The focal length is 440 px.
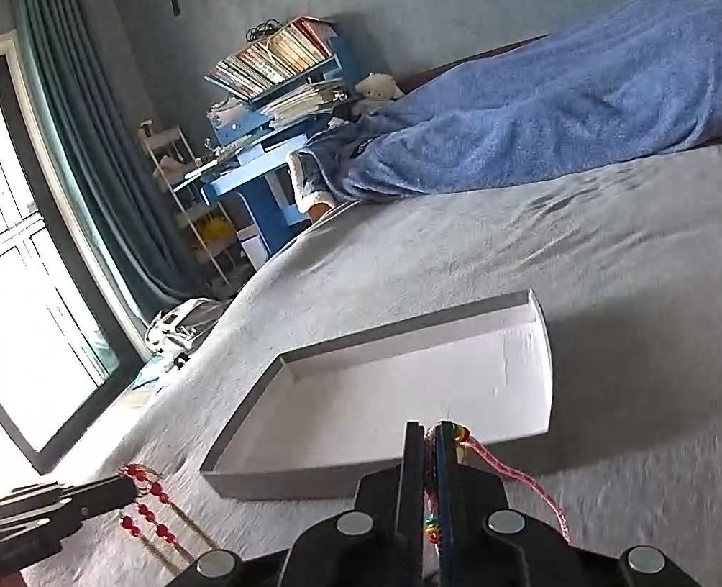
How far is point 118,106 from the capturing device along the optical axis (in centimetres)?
192.7

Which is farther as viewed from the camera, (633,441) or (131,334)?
(131,334)

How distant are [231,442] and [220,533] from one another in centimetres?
9.5

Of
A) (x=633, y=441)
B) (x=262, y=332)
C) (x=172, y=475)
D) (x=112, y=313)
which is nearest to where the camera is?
(x=633, y=441)

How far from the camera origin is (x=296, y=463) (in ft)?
1.202

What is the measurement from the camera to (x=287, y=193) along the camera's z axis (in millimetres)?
2266

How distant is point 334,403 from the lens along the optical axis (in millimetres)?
427

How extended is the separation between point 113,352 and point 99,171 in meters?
0.903

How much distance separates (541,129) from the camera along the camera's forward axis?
2.983ft

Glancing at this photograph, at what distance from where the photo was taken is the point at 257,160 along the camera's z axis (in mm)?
1704

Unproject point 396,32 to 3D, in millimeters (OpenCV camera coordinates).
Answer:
(112, -1121, 1656)

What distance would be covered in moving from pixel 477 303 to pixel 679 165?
22.37 inches

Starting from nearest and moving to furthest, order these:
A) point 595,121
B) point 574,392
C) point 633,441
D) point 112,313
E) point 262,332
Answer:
point 633,441 < point 574,392 < point 262,332 < point 595,121 < point 112,313

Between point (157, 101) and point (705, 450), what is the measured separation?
276.4 centimetres

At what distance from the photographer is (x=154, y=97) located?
2.218 meters

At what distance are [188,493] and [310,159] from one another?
1003 mm

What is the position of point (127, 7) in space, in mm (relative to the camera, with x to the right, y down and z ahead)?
(-1490, -1752, 2008)

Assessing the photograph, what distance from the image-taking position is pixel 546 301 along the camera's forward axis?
1.412 ft

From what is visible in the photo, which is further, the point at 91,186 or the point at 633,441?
the point at 91,186

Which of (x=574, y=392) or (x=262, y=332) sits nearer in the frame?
(x=574, y=392)

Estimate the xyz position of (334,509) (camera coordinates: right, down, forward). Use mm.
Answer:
(-23, 156, 296)

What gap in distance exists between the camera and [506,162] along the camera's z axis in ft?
3.174
